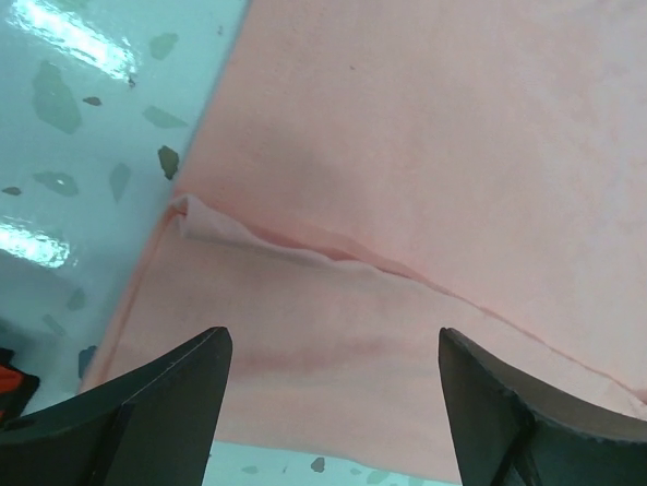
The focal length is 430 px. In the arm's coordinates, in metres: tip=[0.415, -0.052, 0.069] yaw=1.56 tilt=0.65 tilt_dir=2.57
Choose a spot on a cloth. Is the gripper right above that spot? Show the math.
Cloth: pixel (493, 153)
Where the gripper would land: (290, 284)
Error right in the picture ≈ 0.110 m
Error up in the picture ≈ 0.059 m
Picture right, in the arm's axes = (cos(yaw), sin(yaw)) = (cos(1.56), sin(1.56)) = (0.011, 1.000)
Picture up, in the arm's axes = (-sin(yaw), cos(yaw)) = (-1.000, 0.011)
Move = error right × picture right + error up × picture up = 0.110 × (0.011, 1.000) + 0.059 × (-1.000, 0.011) = (-0.058, 0.111) m
New position = tip + move = (0.415, -0.052) + (-0.058, 0.111) = (0.357, 0.059) m
Length of the move = √((-0.058)² + 0.111²) = 0.125 m
Lined up (within 0.02 m)? 0.125 ≥ 0.02, so no
